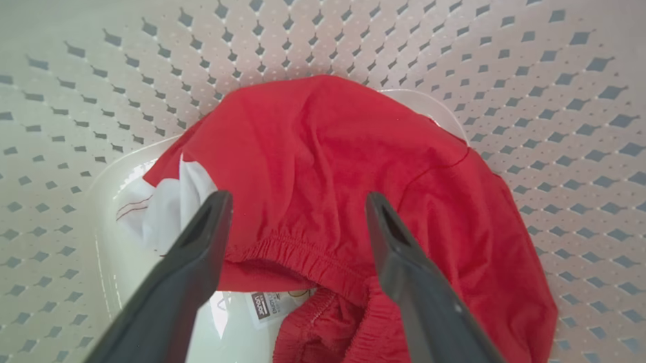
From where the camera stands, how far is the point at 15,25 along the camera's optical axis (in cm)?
9.7

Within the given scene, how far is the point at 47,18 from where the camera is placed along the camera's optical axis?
4.02 inches

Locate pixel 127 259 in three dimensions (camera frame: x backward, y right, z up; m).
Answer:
(-0.198, -0.123, -0.049)

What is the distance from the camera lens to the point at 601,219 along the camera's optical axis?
164 mm

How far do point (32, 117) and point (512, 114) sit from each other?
238 mm

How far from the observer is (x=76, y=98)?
0.14 metres

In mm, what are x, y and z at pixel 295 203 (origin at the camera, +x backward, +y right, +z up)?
(-179, -15, -12)

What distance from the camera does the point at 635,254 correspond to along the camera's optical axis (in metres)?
0.15

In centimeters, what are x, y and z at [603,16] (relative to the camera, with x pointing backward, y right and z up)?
(-13.5, 11.0, 6.5)

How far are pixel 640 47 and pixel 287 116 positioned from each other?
5.83 inches

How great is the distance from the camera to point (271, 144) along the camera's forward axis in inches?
6.89

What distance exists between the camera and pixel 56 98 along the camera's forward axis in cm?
13.6

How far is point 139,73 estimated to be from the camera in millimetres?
152

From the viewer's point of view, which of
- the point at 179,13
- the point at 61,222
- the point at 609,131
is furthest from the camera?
the point at 61,222

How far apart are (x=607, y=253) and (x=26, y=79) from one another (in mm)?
266

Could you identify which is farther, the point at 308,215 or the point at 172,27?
the point at 308,215

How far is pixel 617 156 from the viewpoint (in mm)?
151

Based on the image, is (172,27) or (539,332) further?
(539,332)

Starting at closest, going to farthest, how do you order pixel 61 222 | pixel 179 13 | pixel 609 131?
pixel 179 13
pixel 609 131
pixel 61 222

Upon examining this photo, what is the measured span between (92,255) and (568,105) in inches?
10.61

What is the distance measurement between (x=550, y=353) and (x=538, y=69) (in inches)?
5.69

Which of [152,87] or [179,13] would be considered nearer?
[179,13]

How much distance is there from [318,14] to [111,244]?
0.18 metres
